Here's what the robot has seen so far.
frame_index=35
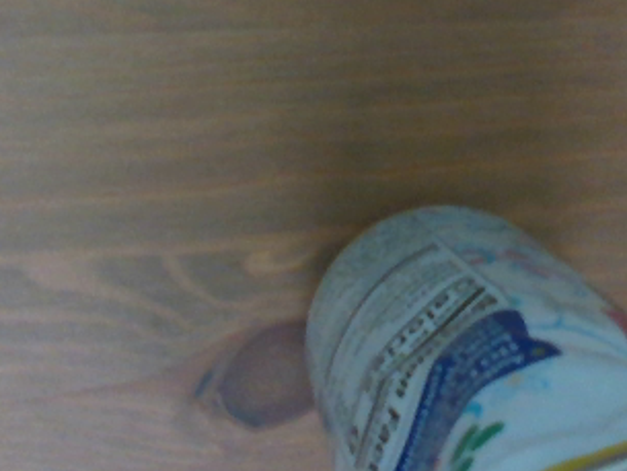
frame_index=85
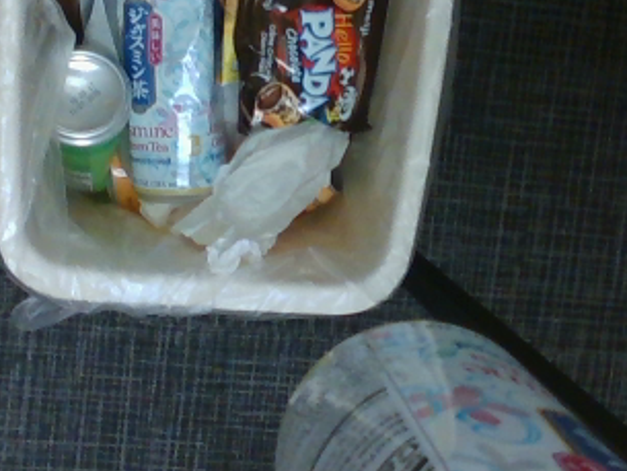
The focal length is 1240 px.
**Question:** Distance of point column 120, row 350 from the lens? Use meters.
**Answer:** 1.048 meters.

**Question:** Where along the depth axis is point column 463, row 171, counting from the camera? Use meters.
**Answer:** 1.064 meters.

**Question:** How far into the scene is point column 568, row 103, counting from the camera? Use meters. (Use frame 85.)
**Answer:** 1.065 meters.

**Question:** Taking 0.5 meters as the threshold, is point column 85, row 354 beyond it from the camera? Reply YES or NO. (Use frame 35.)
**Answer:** NO.

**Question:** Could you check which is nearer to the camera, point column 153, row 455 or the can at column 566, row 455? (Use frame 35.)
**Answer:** The can at column 566, row 455.

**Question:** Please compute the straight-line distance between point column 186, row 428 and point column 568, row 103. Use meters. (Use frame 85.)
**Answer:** 0.428 meters.

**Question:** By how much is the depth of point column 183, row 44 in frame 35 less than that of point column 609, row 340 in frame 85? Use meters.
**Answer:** 0.875 meters.

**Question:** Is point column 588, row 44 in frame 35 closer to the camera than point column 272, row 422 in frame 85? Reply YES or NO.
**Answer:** YES.

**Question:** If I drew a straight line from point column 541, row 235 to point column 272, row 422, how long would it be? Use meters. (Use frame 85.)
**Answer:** 0.284 meters.

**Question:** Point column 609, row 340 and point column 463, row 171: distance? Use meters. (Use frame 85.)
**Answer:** 0.209 meters.

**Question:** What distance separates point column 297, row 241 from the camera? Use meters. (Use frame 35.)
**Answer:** 0.262 meters.

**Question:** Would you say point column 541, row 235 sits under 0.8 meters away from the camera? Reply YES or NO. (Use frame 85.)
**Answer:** NO.

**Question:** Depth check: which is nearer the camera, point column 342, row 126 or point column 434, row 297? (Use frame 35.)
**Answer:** Point column 434, row 297.

